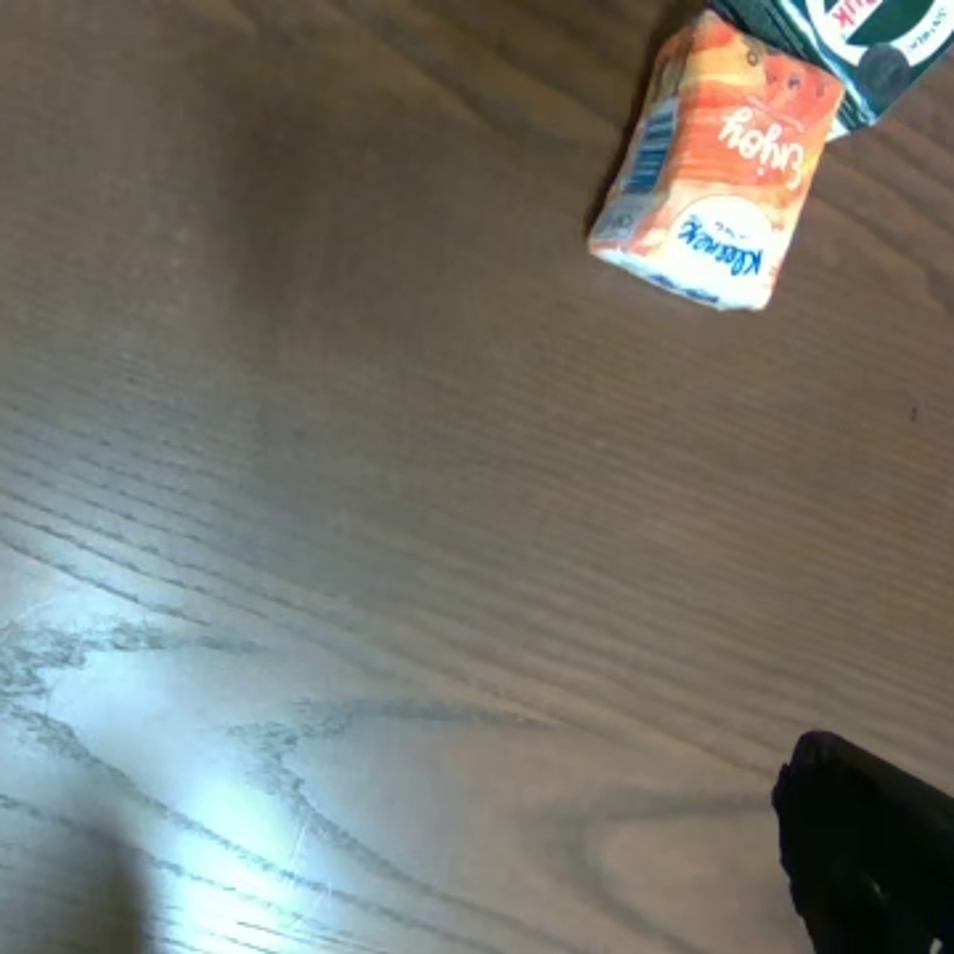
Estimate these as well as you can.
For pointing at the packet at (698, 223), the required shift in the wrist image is up.
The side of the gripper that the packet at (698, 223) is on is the right.
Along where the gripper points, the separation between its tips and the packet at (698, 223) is 188 millimeters.
